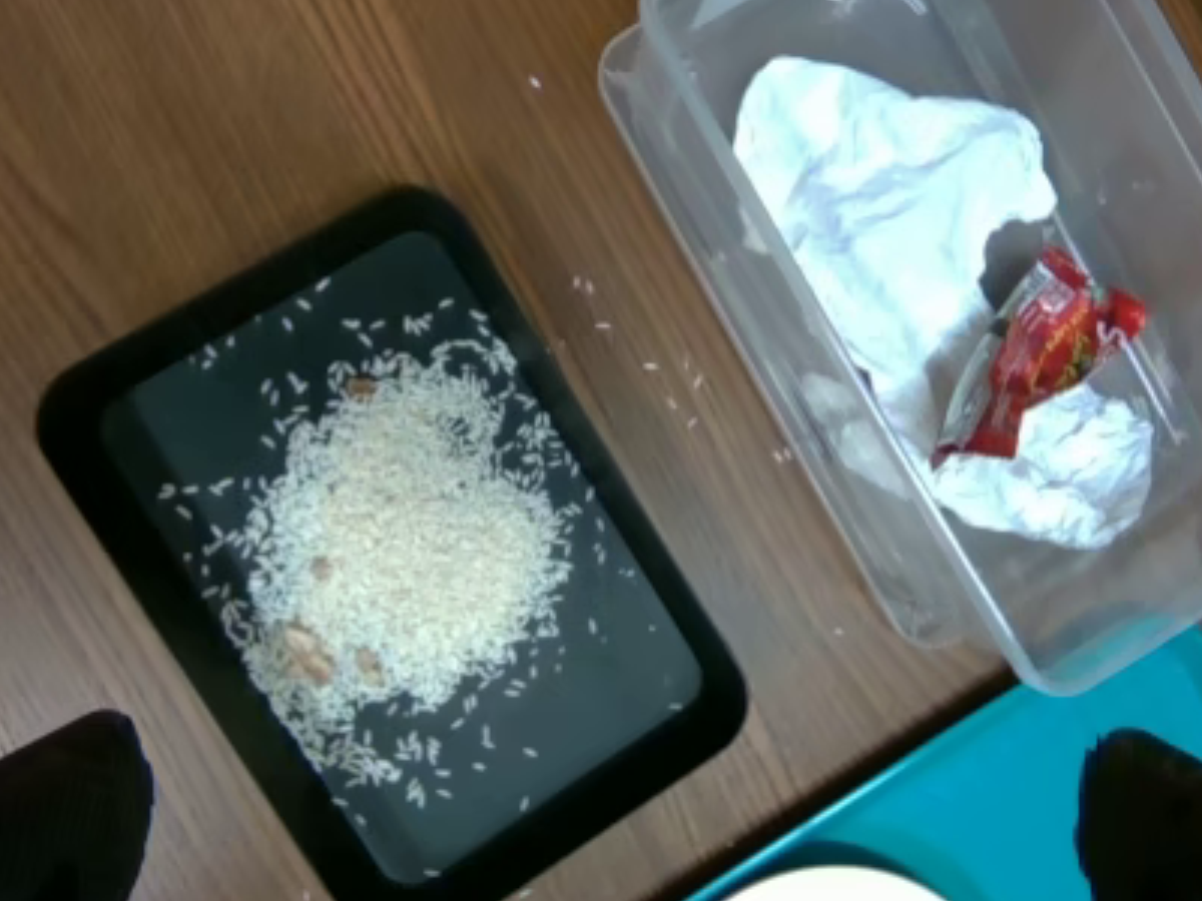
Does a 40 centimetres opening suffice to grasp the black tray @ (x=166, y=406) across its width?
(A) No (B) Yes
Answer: B
